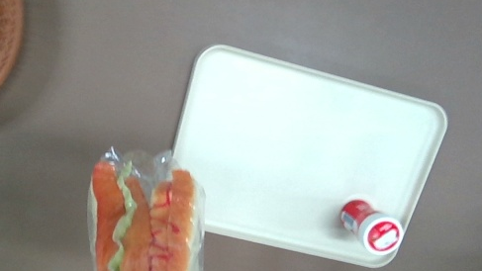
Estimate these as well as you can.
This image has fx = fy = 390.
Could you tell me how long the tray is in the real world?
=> 38.5 centimetres.
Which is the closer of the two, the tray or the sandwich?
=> The sandwich.
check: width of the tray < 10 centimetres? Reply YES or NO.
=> NO.
